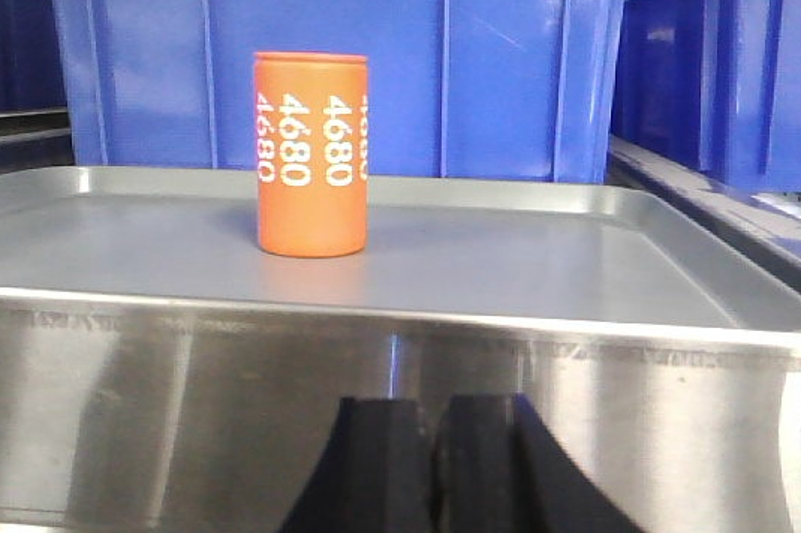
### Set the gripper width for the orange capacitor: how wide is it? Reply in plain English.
roughly 4.5 cm

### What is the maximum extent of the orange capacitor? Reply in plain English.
Estimated 8.0 cm.

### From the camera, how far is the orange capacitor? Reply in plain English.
Close to 28.3 cm.

